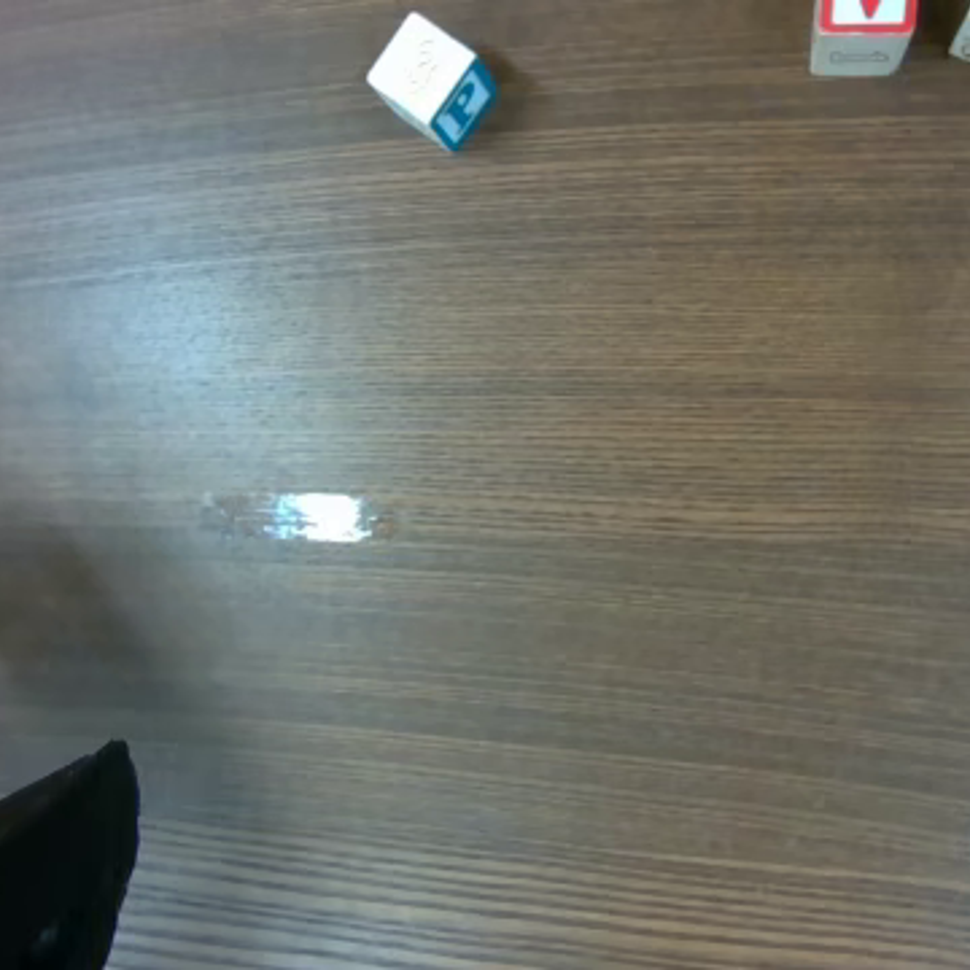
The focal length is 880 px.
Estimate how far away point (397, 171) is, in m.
0.34
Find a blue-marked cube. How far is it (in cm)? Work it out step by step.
Pixel: (432, 79)
Opposite edges: (388, 49), (482, 116)
Span in pixels = sqrt((482 - 388)^2 + (116 - 49)^2) = 115 px
Physical span ≈ 4.0 cm
Depth = focal length * physical span / span in pixels = 880 * 4.0 / 115 = 30.6 cm
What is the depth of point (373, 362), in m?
0.35
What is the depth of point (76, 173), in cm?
37.3
